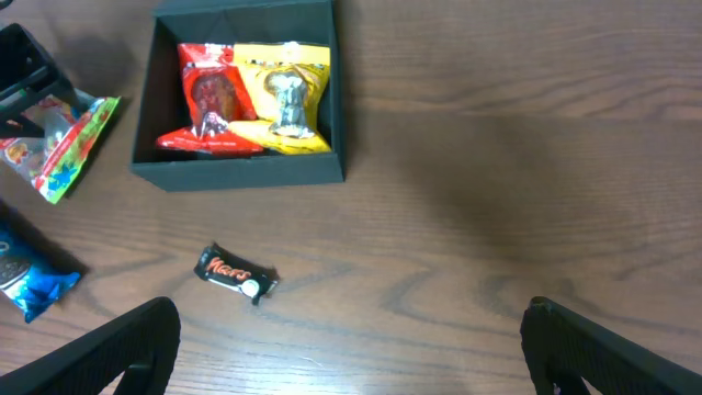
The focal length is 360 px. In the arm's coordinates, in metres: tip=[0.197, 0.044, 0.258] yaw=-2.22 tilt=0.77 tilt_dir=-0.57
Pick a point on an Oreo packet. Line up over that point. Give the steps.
Oreo packet: pixel (35, 285)
Where the gripper would land: (368, 321)
Offset right in the picture ≈ -0.327 m
Offset up in the picture ≈ 0.028 m
Picture right, in the arm's axes = (cos(yaw), sin(yaw)) = (cos(-2.22), sin(-2.22)) = (-0.605, -0.797)
Picture up, in the arm's axes = (-sin(yaw), cos(yaw)) = (0.797, -0.605)
Move = offset right × picture right + offset up × picture up = -0.327 × (-0.605, -0.797) + 0.028 × (0.797, -0.605) = (0.220, 0.244) m
Goal = tip + move = (0.197, 0.044) + (0.220, 0.244) = (0.417, 0.288) m
Length of the move = √(0.220² + 0.244²) = 0.329 m
Already lined up (within 0.02 m)? 0.329 ≥ 0.02, so no
